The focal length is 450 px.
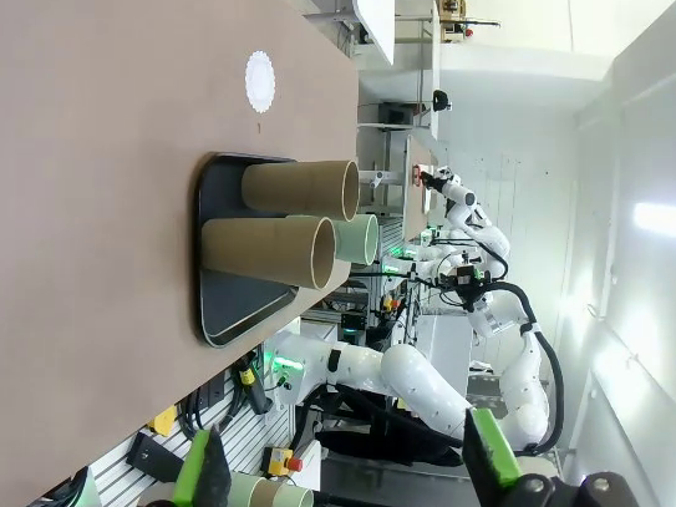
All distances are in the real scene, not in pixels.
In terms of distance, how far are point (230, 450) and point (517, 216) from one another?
5271mm

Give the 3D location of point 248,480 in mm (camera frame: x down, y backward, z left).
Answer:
(405, -730, 163)

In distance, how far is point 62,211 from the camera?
34.2cm

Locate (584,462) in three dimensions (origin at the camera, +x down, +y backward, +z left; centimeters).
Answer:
(207.8, -368.3, -244.4)

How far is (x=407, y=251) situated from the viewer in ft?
9.946

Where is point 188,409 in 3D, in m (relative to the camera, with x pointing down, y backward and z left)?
(0.286, -0.770, 0.278)

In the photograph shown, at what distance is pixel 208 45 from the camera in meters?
0.517

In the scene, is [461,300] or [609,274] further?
[609,274]

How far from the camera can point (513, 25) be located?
446.5 cm

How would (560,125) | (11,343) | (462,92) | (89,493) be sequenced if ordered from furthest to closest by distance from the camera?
1. (560,125)
2. (462,92)
3. (89,493)
4. (11,343)

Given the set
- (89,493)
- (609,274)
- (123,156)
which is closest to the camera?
(123,156)

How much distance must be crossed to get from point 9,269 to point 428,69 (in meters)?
4.031

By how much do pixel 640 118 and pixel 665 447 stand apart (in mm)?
2739

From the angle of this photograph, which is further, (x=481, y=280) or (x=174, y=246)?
(x=481, y=280)

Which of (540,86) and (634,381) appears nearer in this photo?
(634,381)

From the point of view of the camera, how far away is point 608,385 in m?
3.460

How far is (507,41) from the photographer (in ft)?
14.842

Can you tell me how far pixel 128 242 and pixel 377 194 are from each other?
324.7 cm

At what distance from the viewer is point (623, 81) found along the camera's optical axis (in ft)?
11.620

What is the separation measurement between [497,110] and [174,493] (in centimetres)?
573.1

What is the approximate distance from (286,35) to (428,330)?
224.4 centimetres

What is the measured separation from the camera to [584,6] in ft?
13.806

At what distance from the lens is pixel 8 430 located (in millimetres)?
281
